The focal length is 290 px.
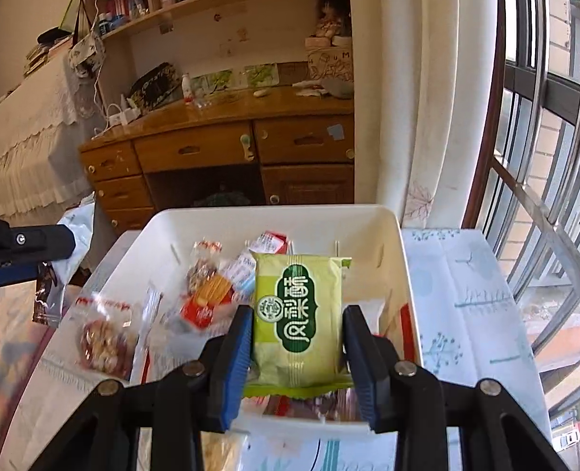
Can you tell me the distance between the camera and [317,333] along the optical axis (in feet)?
0.340

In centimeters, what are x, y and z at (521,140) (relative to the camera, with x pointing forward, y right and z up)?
(38.7, 42.1, 17.5)

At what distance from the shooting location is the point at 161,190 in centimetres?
113.6

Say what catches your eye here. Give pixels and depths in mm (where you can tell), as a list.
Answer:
- green snack packet (297, 314): 106 mm
- table (455, 337): 267 mm
- brown packet (44, 302)
- white bin (393, 251): 297 mm

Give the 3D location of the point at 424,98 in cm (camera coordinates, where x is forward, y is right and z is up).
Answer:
(28.2, 15.2, 15.7)

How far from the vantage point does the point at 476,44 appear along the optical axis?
0.685ft

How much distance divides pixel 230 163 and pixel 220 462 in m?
0.874

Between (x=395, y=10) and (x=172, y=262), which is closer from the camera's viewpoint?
(x=395, y=10)

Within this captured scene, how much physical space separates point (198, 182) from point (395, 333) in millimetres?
1338

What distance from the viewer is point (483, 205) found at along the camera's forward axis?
1.715 ft

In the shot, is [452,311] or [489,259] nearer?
[452,311]

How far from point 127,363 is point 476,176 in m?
0.637

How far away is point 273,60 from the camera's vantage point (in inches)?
45.35

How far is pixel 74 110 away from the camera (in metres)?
0.970

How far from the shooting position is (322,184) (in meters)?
0.925

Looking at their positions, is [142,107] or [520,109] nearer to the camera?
[520,109]

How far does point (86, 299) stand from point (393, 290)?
0.306 metres

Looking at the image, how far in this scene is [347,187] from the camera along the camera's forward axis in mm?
913
